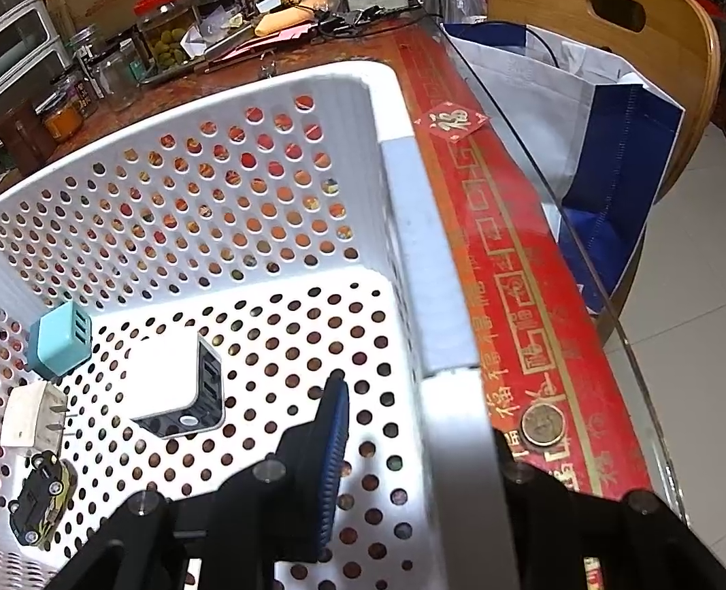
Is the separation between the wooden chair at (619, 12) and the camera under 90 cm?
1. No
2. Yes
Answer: 2.
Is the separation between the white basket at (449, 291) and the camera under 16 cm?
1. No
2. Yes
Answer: 2.
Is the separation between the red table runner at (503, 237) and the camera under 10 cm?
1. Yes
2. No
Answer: 2.
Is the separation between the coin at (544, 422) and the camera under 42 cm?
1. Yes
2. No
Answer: 1.
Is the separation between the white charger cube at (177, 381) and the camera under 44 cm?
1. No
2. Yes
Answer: 2.
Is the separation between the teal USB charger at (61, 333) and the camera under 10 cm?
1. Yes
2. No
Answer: 2.
